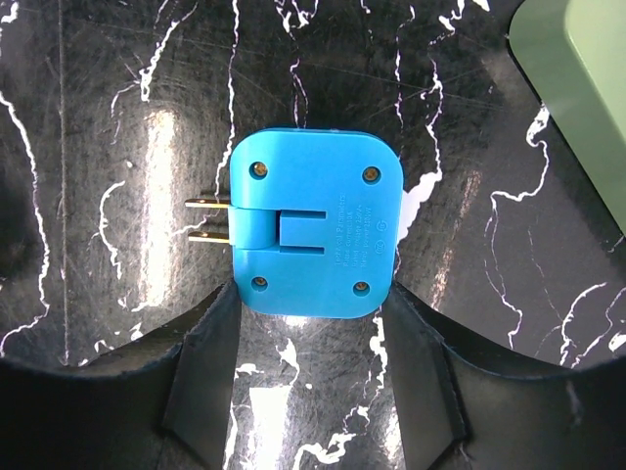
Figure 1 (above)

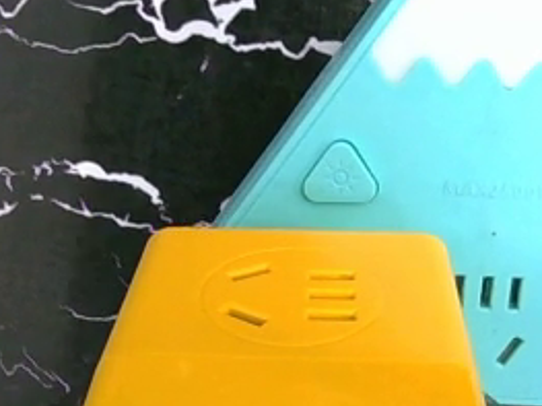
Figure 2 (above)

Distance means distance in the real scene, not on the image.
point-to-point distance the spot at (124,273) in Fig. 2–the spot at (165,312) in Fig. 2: 9.2cm
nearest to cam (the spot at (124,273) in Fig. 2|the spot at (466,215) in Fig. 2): The spot at (466,215) in Fig. 2
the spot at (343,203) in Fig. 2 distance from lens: 16.6cm
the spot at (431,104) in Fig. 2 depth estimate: 15.9cm
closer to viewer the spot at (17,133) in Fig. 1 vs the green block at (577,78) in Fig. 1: The green block at (577,78) in Fig. 1
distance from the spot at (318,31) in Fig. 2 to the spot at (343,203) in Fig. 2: 6.4cm
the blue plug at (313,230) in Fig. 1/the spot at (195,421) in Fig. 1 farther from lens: The blue plug at (313,230) in Fig. 1
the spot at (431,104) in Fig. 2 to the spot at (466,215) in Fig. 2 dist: 2.4cm
